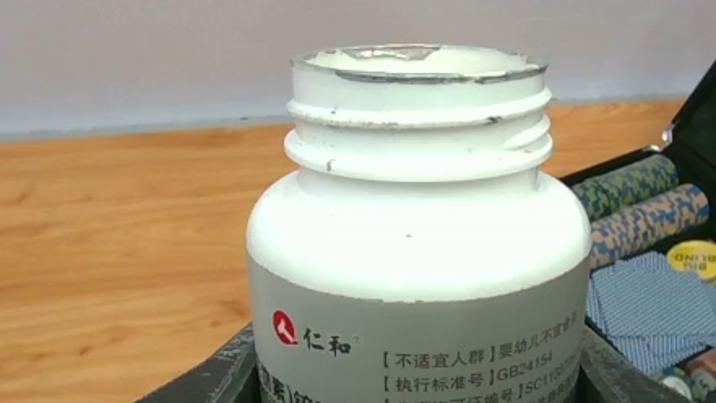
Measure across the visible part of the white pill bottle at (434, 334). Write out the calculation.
Physical size: about 4.6 cm
Edges: (255, 334), (582, 334)
Size in pixels = 582 - 255 = 327 px
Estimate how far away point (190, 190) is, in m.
0.648
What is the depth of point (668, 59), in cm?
78.8
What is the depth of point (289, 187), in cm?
9.4
